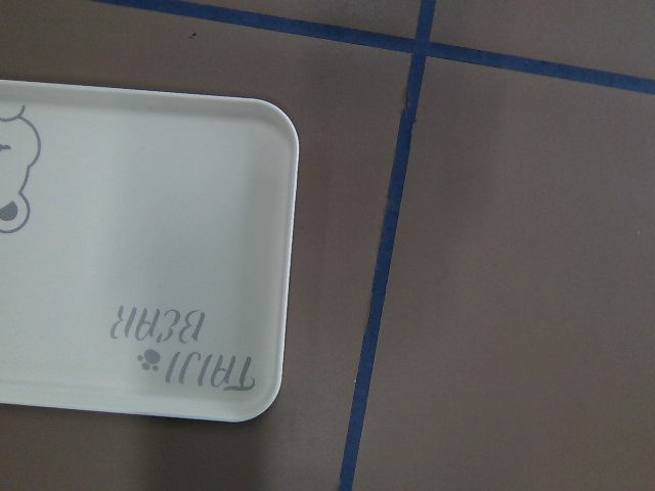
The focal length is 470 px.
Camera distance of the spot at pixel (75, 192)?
approximately 13.2 in

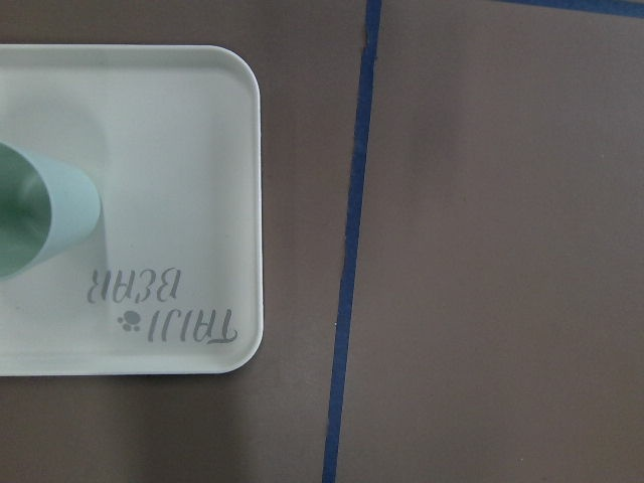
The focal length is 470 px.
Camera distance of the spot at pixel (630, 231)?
approximately 13.6 in

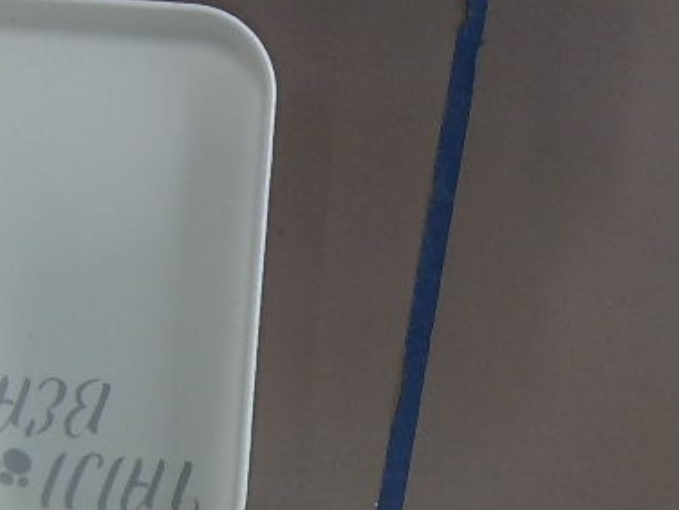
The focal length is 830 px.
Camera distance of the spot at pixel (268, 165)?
approximately 13.1 in

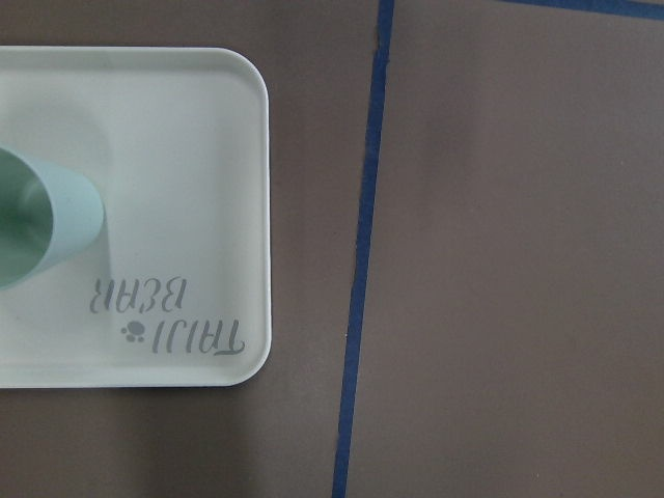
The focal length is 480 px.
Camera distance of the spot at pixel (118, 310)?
approximately 13.1 in

